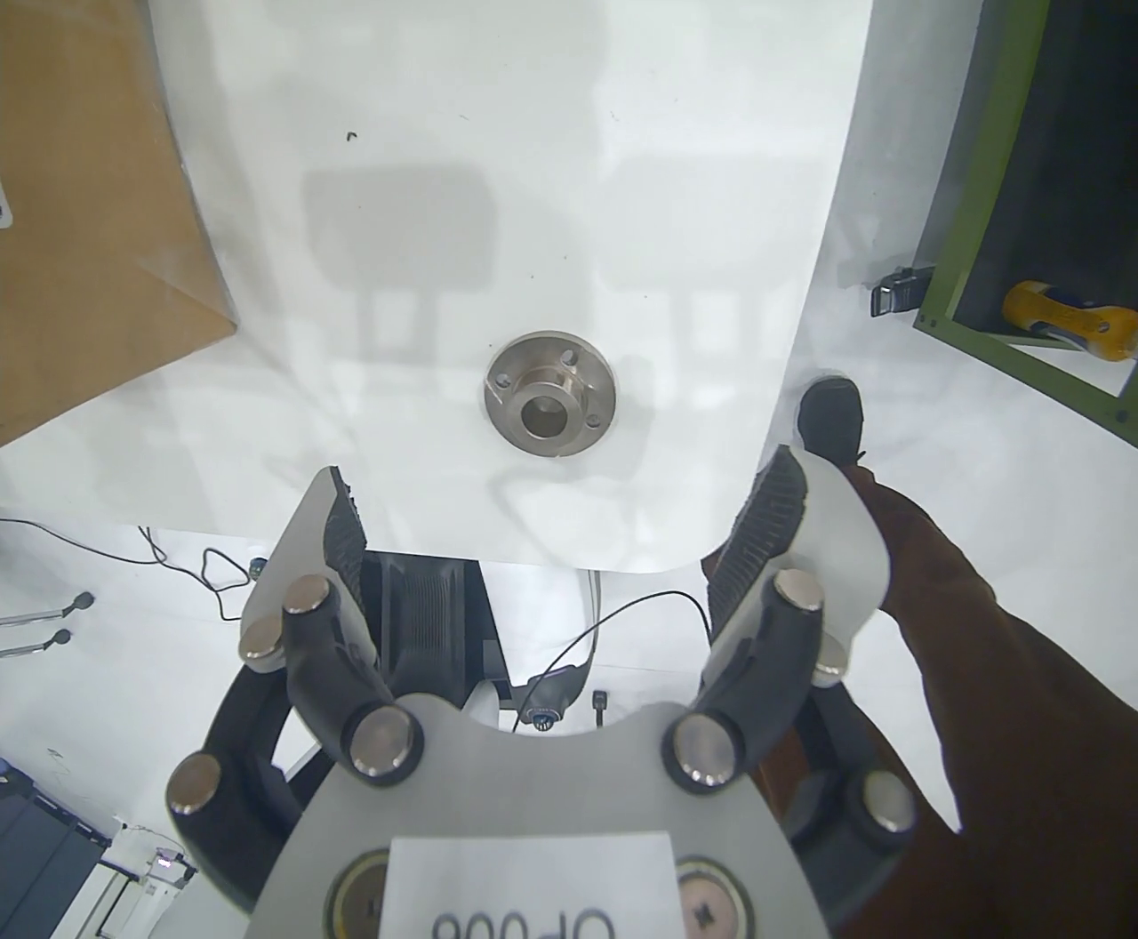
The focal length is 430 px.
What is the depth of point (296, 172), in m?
0.151
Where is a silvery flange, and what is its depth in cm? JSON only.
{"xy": [548, 405], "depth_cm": 17.4}
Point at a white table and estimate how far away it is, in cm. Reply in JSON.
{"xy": [533, 132], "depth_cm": 13.7}
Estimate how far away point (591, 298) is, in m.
0.164
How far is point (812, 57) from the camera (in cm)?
11.7
